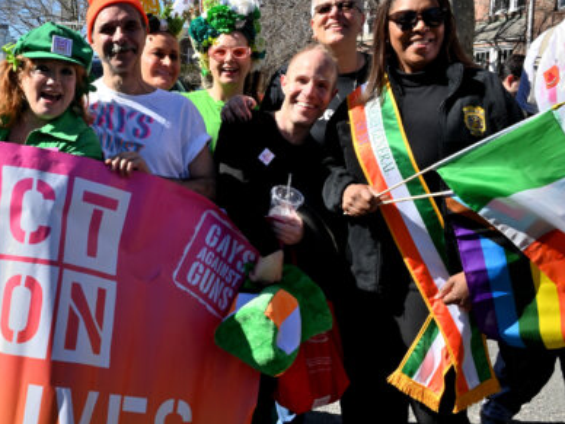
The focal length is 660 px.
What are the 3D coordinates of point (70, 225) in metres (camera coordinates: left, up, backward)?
(0.74, -0.05, -2.24)

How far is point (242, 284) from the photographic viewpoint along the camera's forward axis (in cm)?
254

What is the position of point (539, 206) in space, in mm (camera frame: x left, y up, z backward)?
(-842, 22, -2250)

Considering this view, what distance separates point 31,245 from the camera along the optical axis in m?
2.21

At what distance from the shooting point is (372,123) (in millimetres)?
2548

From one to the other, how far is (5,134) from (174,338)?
1025mm

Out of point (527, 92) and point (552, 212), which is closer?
point (552, 212)

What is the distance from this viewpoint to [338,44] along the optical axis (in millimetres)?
3354

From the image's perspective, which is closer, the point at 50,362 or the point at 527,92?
the point at 50,362

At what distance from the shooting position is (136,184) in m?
2.30

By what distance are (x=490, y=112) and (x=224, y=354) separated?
1288 millimetres

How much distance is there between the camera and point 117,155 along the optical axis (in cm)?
238

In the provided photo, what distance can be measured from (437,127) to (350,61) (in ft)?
3.63

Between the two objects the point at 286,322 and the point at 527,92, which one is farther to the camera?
the point at 527,92

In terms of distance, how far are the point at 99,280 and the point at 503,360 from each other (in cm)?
229

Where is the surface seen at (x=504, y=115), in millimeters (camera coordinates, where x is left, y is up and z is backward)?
(-787, 345, -2405)

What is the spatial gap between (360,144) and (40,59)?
1.25 meters

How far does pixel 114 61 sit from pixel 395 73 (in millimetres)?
1124

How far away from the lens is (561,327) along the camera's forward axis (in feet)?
7.59

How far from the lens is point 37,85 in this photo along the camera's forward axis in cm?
233

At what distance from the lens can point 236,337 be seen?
2.28m
